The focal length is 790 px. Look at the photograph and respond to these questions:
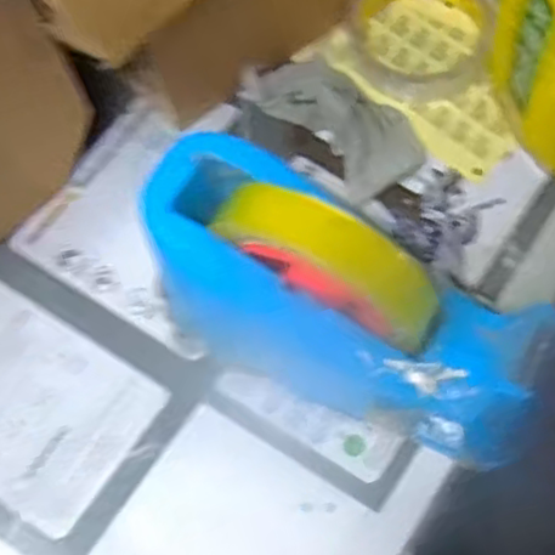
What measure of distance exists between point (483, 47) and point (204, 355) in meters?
0.251

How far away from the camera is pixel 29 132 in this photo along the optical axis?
1.431 ft

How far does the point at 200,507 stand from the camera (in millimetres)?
404

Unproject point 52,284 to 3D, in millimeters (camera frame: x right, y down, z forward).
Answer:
(-120, 6, 458)

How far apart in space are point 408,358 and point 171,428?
0.142m

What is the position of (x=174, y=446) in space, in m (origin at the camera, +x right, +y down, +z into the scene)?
(-0.052, 0.088, 0.415)

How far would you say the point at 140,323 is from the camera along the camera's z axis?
1.446 ft

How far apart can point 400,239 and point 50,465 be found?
21.8 centimetres

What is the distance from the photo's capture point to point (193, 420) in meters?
0.419

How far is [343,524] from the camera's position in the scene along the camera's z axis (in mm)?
387

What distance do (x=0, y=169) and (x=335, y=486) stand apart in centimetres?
23.5

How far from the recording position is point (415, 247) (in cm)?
44.2

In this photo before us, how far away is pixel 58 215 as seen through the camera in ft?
1.563

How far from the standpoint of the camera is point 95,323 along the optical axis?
44.4cm

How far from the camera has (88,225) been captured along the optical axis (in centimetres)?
47.3

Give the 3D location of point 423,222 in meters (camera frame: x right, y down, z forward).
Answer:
(0.084, -0.031, 0.451)

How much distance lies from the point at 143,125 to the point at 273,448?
21.3cm

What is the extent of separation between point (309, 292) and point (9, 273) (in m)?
0.201
